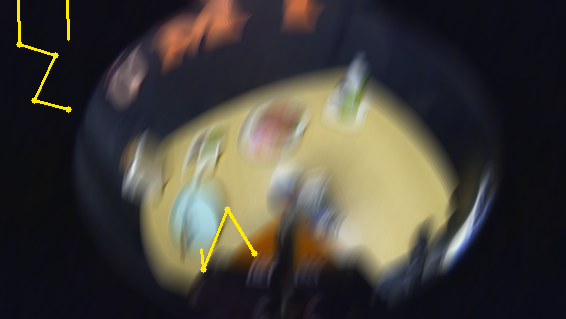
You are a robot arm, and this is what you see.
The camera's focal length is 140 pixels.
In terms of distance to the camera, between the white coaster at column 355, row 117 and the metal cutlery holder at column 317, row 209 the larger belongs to the white coaster.
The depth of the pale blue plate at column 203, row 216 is 0.327 m.
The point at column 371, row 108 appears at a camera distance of 0.375 m.
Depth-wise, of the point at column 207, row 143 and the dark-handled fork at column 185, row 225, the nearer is the dark-handled fork at column 185, row 225.
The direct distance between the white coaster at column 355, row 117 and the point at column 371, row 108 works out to 0.093 m.
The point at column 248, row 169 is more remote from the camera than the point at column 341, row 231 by 0.117 m.
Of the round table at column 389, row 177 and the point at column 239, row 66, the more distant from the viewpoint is the point at column 239, row 66.
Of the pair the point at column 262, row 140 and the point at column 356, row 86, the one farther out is the point at column 262, row 140.
